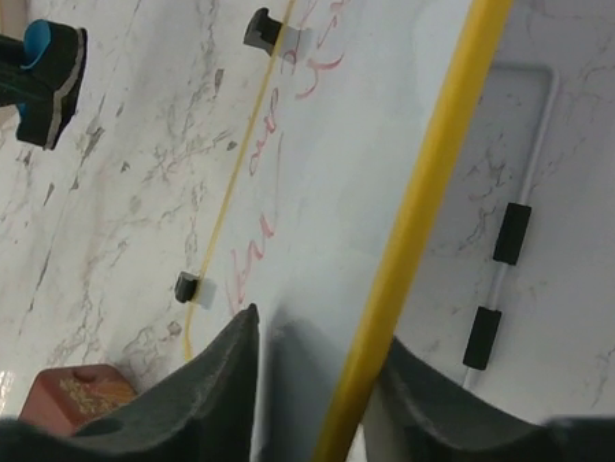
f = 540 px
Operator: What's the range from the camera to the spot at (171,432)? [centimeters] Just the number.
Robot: 6.8
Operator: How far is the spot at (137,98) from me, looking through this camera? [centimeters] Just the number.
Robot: 39.5
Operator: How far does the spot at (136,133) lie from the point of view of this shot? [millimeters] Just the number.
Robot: 390
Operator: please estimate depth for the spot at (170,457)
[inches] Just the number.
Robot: 2.0
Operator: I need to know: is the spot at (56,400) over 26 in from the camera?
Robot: nope
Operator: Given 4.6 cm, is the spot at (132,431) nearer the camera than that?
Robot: nope
